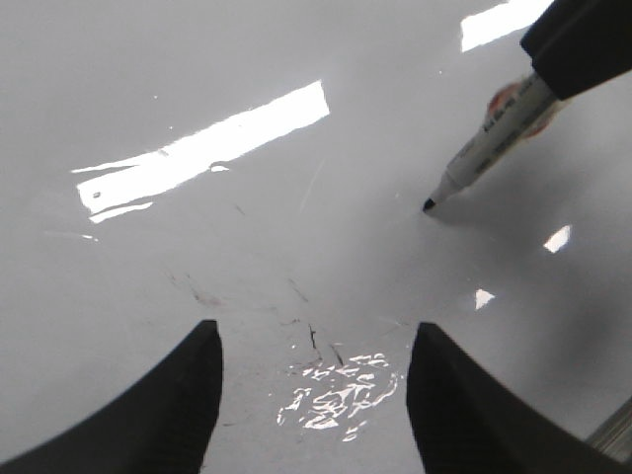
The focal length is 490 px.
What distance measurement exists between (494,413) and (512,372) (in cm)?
18.4

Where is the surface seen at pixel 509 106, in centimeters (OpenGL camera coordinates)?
(8.4, 4.8, -21.3)

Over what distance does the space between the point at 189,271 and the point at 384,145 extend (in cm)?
12.3

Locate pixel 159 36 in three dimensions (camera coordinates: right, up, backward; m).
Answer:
(-0.080, 0.092, -0.250)

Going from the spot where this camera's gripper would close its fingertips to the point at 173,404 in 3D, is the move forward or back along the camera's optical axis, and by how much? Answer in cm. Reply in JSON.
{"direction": "back", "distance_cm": 3.8}

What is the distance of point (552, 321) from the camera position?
0.257 m

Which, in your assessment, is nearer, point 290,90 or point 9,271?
point 9,271

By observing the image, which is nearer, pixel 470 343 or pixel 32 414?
pixel 32 414

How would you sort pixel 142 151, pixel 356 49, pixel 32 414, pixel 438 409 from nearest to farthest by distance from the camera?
pixel 438 409, pixel 32 414, pixel 142 151, pixel 356 49

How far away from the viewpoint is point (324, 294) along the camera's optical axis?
229 millimetres

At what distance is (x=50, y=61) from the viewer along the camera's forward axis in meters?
0.231

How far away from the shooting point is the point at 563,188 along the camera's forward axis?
0.949 feet

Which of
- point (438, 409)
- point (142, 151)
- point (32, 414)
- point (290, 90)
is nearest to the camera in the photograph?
point (438, 409)

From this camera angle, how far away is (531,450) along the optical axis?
0.220 feet

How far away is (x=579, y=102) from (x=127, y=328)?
0.299 metres

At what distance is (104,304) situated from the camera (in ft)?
0.668

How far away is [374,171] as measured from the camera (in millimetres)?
259

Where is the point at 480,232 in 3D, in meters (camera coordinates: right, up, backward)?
(0.089, -0.008, -0.264)

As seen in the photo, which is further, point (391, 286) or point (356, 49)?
point (356, 49)

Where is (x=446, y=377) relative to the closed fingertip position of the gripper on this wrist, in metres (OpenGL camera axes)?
(0.024, 0.004, 0.028)

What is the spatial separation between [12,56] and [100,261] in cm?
10.6

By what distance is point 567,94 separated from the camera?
19.3 centimetres

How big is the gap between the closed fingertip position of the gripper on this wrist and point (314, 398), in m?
0.107

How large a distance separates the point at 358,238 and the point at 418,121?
0.269ft

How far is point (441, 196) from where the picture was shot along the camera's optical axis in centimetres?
25.9

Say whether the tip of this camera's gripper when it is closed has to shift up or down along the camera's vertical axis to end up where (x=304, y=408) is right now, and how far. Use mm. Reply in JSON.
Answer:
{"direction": "down", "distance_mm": 49}

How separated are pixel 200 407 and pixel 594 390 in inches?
9.09
